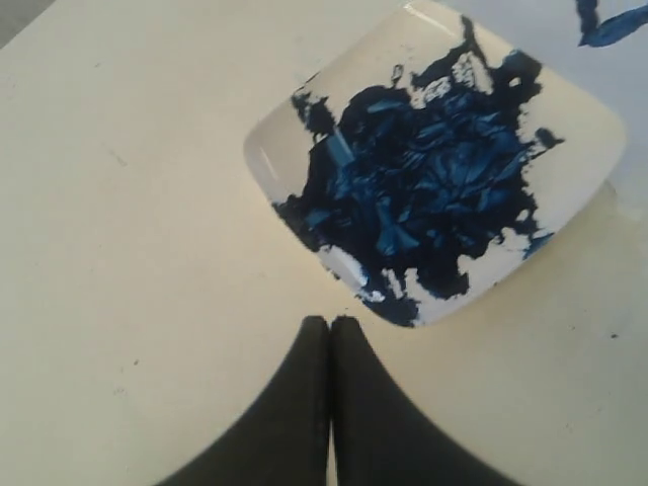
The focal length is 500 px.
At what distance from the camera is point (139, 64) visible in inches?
20.15

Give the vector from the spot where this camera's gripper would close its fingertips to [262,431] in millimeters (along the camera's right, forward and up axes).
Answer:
(-10, -48, 2)

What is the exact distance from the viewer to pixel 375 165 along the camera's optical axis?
40.0cm

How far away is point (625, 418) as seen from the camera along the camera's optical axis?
299 mm

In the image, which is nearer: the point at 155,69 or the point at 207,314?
the point at 207,314

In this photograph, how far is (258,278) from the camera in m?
0.389

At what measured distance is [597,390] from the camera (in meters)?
0.308

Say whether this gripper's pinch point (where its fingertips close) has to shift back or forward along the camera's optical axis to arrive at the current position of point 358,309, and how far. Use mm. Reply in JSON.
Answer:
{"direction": "forward", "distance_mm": 242}

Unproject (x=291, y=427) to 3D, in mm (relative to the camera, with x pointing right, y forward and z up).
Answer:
(-5, 72, -30)

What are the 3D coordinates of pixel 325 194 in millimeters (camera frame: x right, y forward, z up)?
(2, 400, 20)

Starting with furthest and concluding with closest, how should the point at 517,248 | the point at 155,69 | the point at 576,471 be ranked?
the point at 155,69 → the point at 517,248 → the point at 576,471

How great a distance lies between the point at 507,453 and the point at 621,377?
0.275ft

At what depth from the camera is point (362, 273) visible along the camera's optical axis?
36.5cm

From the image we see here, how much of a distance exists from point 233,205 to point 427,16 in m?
0.230

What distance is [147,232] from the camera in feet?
1.409

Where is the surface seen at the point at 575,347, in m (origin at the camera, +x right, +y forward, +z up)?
(0.161, 0.320, -0.081)

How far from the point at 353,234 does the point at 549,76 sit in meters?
0.191

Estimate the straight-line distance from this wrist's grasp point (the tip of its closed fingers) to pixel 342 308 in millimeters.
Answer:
247

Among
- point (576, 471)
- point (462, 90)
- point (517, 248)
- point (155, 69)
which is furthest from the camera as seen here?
point (155, 69)

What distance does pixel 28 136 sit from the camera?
19.83 inches

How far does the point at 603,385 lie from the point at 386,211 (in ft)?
0.590

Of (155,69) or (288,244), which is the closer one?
(288,244)

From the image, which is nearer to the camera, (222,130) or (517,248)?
(517,248)

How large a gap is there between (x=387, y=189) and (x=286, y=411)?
1.057 feet

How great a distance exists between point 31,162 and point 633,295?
52.1 cm

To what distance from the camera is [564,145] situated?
367 millimetres

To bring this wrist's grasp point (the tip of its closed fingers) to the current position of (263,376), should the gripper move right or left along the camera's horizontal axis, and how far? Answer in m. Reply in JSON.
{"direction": "left", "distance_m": 0.044}
